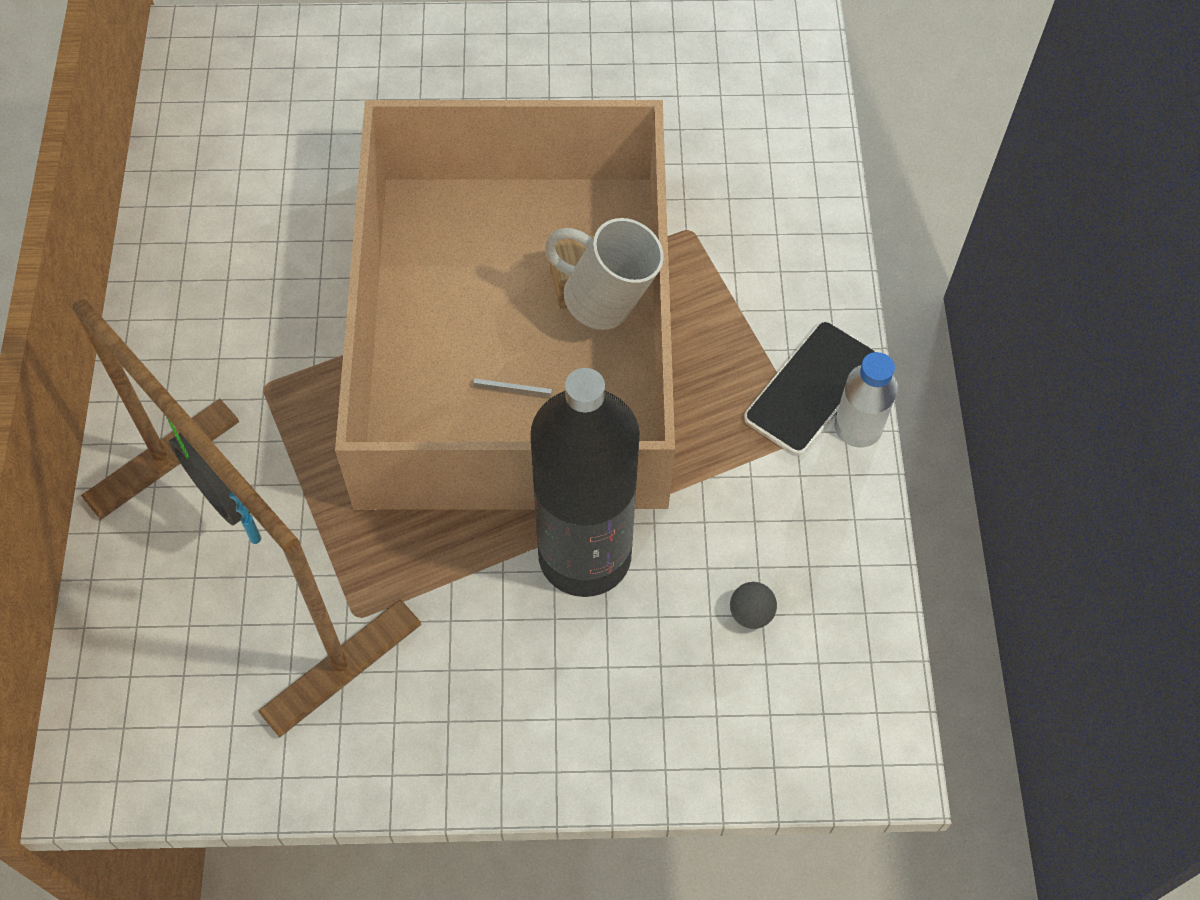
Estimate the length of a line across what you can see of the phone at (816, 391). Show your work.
Real size ≈ 6.8 cm
Edges: (784, 366), (837, 408)
Size in pixels = sqrt((837 - 784)^2 + (408 - 366)^2) = 68 px
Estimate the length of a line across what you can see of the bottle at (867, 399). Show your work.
Real size ≈ 4.7 cm
Edges: (843, 391), (891, 407)
Size in pixels = sqrt((891 - 843)^2 + (407 - 391)^2) = 51 px
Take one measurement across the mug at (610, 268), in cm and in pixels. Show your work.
Real size ≈ 10.1 cm
Edges: (564, 287), (661, 248)
Size in pixels = sqrt((661 - 564)^2 + (287 - 248)^2) = 105 px
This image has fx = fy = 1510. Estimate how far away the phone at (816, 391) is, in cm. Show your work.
Depth = focal length * real size / size in pixels = 1510 * 6.8 / 68 = 151.0 cm
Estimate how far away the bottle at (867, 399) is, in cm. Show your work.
Depth = focal length * real size / size in pixels = 1510 * 4.7 / 51 = 139.2 cm
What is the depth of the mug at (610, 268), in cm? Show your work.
Depth = focal length * real size / size in pixels = 1510 * 10.1 / 105 = 145.2 cm
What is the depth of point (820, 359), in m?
1.513
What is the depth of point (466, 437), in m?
1.473
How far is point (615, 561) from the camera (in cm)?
135.1
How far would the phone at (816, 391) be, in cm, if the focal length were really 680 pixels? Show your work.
Depth = focal length * real size / size in pixels = 680 * 6.8 / 68 = 68.0 cm
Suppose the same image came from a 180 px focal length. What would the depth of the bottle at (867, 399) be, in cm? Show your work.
Depth = focal length * real size / size in pixels = 180 * 4.7 / 51 = 16.6 cm
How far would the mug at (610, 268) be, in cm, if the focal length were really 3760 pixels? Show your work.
Depth = focal length * real size / size in pixels = 3760 * 10.1 / 105 = 361.7 cm
